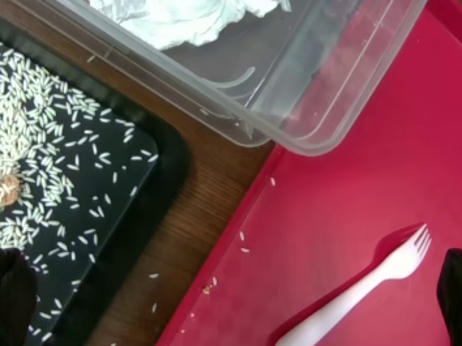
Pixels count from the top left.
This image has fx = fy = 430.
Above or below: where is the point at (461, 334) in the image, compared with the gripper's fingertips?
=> In the image, the point at (461, 334) is below the gripper's fingertips.
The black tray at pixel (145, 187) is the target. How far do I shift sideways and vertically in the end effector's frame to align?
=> Go 0.057 metres to the left and 0.081 metres down.
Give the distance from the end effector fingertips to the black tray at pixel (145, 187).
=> Around 0.179 metres, I'd say.
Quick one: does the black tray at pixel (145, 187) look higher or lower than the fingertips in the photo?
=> In the photo, the black tray at pixel (145, 187) appears higher than the fingertips.
